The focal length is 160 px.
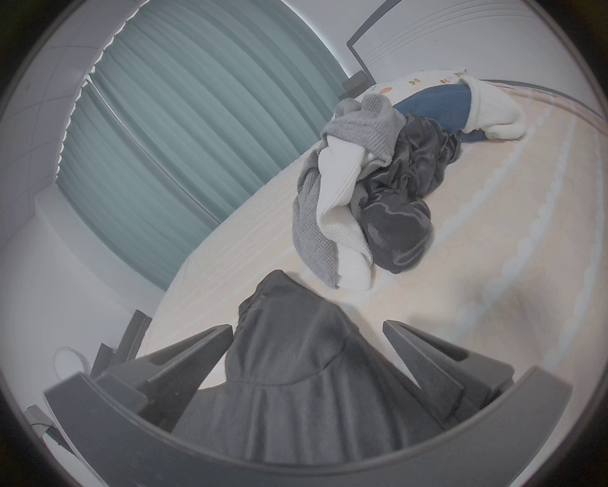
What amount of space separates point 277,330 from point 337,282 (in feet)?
0.297

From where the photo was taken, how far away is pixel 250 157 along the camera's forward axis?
122.8 cm

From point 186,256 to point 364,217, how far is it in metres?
2.079

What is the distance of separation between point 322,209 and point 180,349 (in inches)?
5.40

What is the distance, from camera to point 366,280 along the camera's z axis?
6.12 inches

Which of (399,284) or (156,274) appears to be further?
(156,274)

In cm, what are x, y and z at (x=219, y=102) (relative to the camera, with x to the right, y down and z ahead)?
(-65.2, -109.6, 93.8)

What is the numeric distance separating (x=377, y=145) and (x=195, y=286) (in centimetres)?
69.5

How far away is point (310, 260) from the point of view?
0.684 feet

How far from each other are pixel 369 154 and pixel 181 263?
2237 mm

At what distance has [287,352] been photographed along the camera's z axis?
152 mm

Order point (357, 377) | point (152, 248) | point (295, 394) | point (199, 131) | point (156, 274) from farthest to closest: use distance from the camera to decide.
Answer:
point (156, 274) → point (152, 248) → point (199, 131) → point (295, 394) → point (357, 377)

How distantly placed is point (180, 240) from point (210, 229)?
42.4 centimetres

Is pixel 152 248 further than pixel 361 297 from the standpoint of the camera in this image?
Yes

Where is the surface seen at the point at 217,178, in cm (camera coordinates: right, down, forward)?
(-75.2, -56.7, 127.5)

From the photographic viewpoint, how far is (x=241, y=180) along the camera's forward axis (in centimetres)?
131.8

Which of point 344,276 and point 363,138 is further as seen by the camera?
point 344,276

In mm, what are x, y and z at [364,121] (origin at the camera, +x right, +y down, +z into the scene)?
(59, -118, 131)

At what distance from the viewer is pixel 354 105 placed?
0.170 m

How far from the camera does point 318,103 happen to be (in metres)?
1.070

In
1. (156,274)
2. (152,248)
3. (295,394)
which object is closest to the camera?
(295,394)

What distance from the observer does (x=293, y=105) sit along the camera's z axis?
1050mm

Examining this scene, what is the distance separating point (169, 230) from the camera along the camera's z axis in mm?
1455
